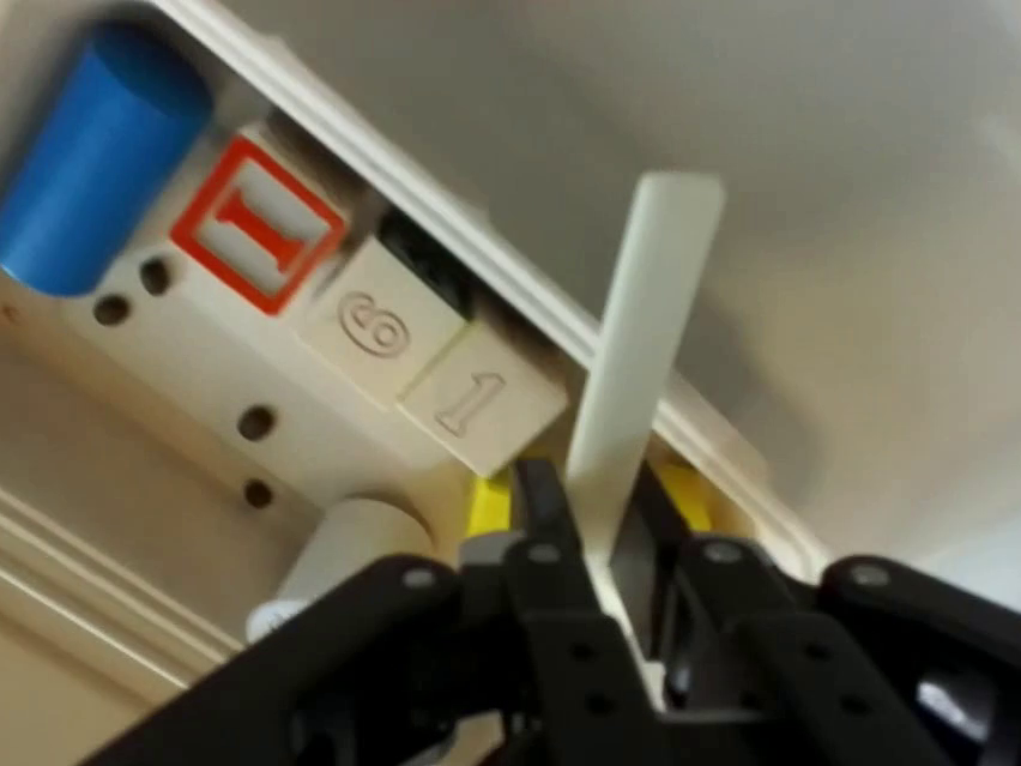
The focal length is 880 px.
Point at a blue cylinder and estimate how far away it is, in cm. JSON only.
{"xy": [132, 109], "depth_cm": 18.8}
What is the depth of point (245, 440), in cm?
26.6
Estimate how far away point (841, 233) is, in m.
0.21
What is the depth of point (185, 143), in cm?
19.7
